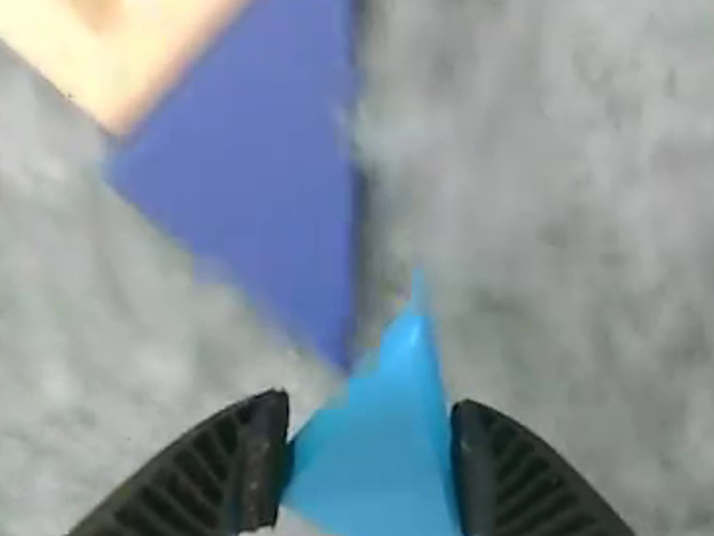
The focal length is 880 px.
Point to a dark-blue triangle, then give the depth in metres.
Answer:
(266, 178), 0.124 metres

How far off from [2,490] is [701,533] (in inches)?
4.89

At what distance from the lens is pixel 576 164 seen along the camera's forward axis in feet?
0.430

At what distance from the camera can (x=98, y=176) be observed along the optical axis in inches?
5.21

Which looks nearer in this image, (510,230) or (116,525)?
(116,525)

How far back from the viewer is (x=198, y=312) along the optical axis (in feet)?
0.463

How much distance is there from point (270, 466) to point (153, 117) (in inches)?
1.93

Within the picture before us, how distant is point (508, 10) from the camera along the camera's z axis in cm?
12.1

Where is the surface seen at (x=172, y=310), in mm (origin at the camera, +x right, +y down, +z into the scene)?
(-29, 7, 141)

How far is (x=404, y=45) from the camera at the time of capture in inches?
4.86

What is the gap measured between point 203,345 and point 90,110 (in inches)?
1.69

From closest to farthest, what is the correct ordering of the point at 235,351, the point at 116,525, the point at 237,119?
the point at 116,525 < the point at 237,119 < the point at 235,351

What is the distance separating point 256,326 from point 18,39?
0.054m

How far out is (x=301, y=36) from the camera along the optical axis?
117 millimetres

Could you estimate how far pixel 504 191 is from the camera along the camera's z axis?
0.133m

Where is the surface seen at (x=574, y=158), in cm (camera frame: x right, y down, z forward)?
(3.2, -1.6, 13.1)

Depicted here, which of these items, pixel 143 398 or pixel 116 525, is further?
pixel 143 398

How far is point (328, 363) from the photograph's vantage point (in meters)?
0.145

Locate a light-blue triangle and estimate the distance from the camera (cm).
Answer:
(383, 462), 11.6 cm
